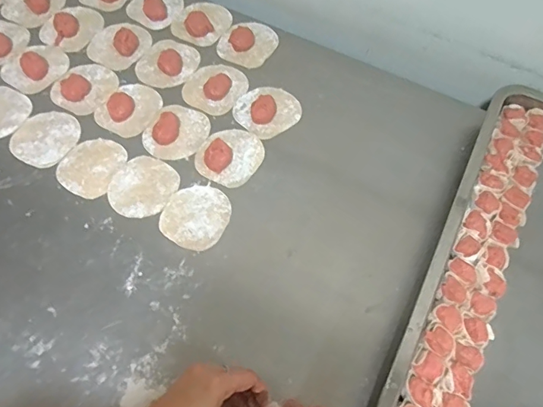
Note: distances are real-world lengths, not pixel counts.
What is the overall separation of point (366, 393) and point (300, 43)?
18.98 inches

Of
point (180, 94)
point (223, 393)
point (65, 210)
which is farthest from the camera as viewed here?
point (180, 94)

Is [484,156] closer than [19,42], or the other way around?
[484,156]

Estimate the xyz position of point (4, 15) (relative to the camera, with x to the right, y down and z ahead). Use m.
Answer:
(-0.397, -0.279, 0.679)

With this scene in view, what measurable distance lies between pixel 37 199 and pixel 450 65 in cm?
58.1

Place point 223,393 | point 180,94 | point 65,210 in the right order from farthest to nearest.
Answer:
point 180,94 > point 65,210 > point 223,393

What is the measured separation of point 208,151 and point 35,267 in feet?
0.80

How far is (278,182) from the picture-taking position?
581mm

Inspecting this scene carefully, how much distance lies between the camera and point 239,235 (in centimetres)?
54.8

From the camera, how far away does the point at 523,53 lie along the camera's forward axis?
59.9 cm

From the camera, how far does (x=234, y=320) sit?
509mm

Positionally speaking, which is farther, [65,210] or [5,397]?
[65,210]

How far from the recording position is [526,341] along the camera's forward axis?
51.8 centimetres

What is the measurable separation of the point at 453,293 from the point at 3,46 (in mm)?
685

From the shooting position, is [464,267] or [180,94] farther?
[180,94]

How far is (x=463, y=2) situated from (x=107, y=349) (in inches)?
23.86

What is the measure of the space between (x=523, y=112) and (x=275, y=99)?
32.5cm

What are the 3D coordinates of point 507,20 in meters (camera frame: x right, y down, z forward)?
(0.302, -0.235, 0.586)

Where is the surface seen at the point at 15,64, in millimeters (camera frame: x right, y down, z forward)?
(-360, -196, 644)

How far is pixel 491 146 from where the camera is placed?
57.7 cm

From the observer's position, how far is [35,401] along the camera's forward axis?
464mm

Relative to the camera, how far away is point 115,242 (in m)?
0.54

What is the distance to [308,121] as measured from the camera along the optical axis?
62.2 centimetres
